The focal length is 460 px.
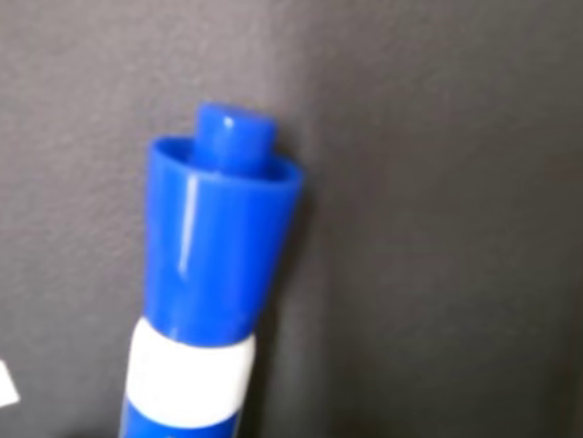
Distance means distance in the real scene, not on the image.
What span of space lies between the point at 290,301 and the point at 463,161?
0.111 feet

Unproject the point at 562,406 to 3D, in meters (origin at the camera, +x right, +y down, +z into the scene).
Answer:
(0.053, 0.037, 0.087)

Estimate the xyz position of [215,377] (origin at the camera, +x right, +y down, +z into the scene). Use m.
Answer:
(-0.010, 0.021, 0.059)

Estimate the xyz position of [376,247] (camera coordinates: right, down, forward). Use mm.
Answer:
(13, 4, 72)

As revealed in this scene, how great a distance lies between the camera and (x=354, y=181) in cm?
6.8

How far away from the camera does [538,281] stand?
0.08 metres

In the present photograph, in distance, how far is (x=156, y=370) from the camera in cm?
5.7

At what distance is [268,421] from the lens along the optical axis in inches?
3.27

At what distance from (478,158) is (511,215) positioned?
1.1 centimetres

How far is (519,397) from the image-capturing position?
3.37 inches

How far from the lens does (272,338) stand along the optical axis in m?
0.08

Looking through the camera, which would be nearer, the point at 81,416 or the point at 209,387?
the point at 209,387

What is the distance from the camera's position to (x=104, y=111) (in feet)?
0.20

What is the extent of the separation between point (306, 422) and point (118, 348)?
0.04m

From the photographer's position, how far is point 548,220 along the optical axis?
0.237 feet

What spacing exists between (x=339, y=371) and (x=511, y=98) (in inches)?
2.02

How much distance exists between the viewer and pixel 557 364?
0.273 ft

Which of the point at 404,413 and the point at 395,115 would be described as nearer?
the point at 395,115

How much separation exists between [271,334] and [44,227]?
0.04m

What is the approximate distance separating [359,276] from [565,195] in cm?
3.4
